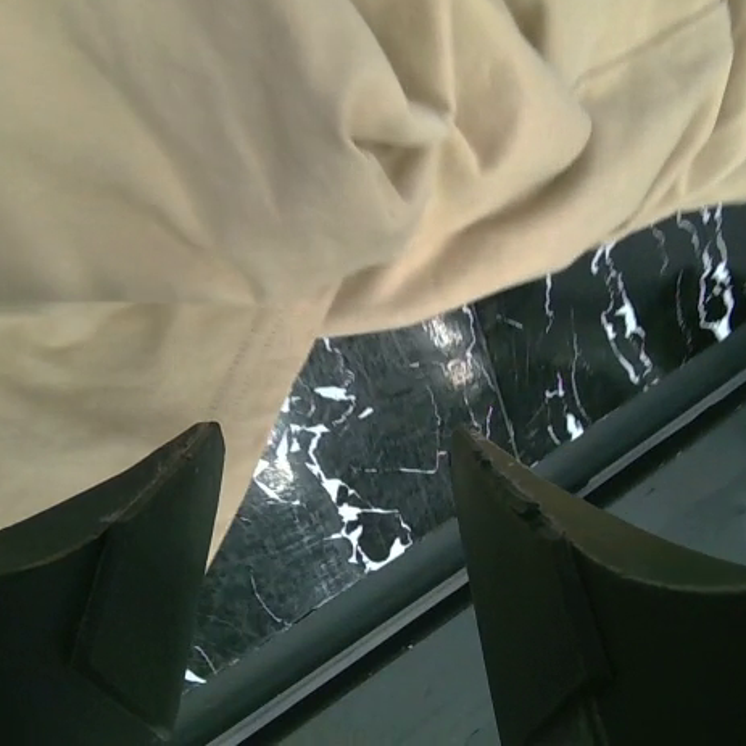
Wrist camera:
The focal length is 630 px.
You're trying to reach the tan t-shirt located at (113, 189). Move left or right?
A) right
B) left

B

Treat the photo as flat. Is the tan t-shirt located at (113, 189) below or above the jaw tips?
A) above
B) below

A

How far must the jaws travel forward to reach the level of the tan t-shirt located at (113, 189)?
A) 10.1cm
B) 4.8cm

B

